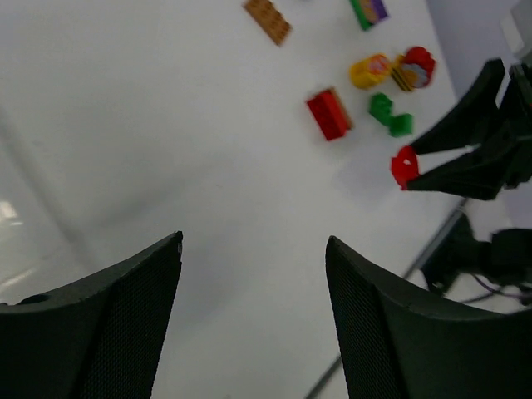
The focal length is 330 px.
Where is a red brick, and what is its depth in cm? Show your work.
Position in the image: (330, 114)
Edge pixels: (318, 93), (342, 136)
Span in pixels = sqrt((342 - 318)^2 + (136 - 93)^2) = 49 px
Actual span: about 6.4 cm
Distance from the camera = focal length * actual span / span in pixels = 330 * 6.4 / 49 = 43.1 cm
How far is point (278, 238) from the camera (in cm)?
39.3
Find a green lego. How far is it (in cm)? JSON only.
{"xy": [389, 115], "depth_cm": 51.5}
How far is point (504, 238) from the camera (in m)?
0.517
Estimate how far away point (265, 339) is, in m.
0.372
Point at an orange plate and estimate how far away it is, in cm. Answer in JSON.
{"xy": [268, 18], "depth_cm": 39.6}
